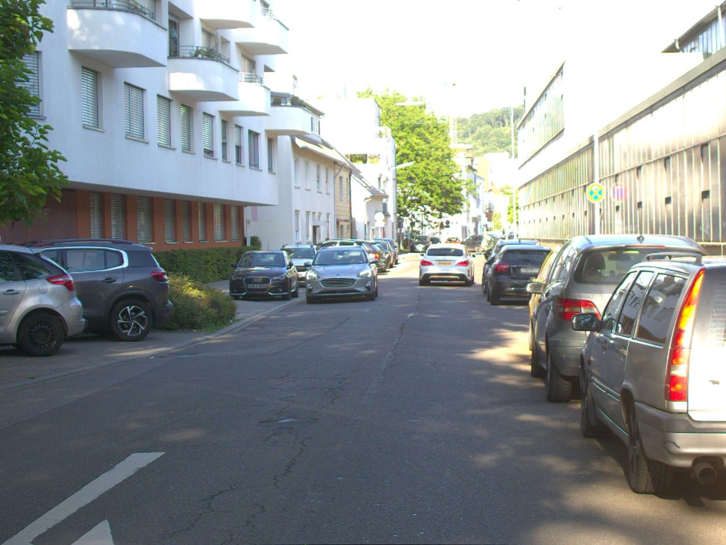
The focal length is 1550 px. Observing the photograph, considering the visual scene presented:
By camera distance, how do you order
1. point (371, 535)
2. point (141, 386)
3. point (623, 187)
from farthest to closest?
point (623, 187) > point (141, 386) > point (371, 535)

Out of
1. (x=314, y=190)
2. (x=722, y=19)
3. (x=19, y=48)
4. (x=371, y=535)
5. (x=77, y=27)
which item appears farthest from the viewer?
(x=314, y=190)

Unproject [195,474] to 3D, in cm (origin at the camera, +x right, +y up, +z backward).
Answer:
(-109, -130, -1011)

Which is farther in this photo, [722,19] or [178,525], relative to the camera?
[722,19]

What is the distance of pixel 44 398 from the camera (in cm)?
1589

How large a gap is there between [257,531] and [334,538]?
1.45 ft

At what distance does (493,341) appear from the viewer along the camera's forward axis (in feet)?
76.6

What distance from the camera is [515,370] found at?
1805cm

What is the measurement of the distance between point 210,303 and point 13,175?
4.61m

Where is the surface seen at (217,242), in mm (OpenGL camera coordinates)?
(-5729, 1162, -61101)

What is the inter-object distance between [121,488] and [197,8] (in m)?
43.1

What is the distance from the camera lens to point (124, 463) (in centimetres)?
1077

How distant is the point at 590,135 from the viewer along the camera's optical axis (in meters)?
61.9

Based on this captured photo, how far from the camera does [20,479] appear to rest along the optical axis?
397 inches

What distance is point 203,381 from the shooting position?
17226mm

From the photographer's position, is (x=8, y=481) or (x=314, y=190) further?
(x=314, y=190)

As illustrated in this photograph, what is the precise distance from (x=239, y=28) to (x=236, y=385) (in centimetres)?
4334

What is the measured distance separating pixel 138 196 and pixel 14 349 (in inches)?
1035

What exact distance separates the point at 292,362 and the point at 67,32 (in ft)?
63.8

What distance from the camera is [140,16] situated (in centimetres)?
3856

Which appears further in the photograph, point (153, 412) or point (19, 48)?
point (19, 48)

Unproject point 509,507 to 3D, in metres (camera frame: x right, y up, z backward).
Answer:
(0.83, -1.31, -8.77)

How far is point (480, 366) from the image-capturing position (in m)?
18.7
